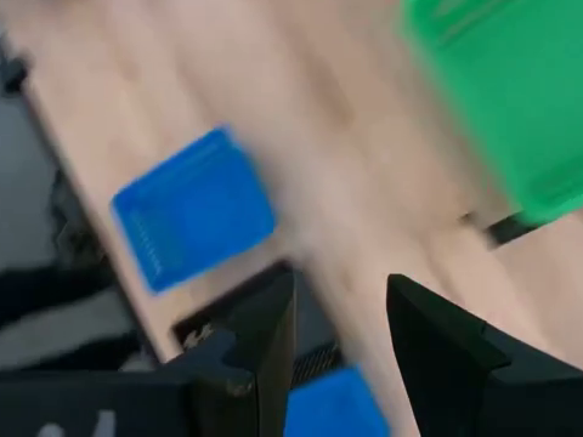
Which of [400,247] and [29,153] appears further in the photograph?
[29,153]

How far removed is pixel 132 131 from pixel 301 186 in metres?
0.22

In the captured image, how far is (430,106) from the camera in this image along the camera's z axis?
36.7 centimetres

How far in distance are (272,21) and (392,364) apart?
0.38 meters

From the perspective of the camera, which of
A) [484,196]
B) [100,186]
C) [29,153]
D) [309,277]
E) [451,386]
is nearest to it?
[451,386]

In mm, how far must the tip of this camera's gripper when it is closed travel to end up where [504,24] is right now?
182

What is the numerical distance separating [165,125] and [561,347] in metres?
0.47

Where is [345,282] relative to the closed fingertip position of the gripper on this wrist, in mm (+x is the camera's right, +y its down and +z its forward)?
(40, 46, 294)

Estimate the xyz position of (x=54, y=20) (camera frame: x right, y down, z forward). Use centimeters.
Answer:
(-30.4, -25.5, 51.7)

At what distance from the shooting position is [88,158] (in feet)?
1.66

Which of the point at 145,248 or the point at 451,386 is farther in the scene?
the point at 145,248

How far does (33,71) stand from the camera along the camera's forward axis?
1.743ft

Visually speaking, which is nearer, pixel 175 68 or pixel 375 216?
pixel 375 216

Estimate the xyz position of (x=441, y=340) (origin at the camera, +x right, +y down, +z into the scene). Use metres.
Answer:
(0.028, 0.023, 0.072)

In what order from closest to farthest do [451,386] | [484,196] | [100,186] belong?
[451,386]
[484,196]
[100,186]

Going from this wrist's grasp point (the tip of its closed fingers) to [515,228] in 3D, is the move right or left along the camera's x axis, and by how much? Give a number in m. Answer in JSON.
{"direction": "right", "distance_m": 0.096}

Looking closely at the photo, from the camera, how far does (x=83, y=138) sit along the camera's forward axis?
0.51 m

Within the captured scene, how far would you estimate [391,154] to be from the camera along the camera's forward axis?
38.0 centimetres

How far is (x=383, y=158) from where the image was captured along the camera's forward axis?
0.38m

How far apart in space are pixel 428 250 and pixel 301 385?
7.04 inches

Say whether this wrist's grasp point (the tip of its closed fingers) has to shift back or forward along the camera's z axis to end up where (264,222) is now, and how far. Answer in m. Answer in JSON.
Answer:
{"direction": "forward", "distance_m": 0.269}

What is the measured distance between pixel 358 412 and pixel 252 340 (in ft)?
1.26

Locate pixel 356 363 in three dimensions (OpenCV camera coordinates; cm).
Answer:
(6.8, 15.1, 40.2)

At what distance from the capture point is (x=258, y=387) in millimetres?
59

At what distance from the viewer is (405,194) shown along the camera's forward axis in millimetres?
378

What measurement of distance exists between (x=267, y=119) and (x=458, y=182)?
0.20 meters

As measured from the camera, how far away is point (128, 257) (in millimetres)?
492
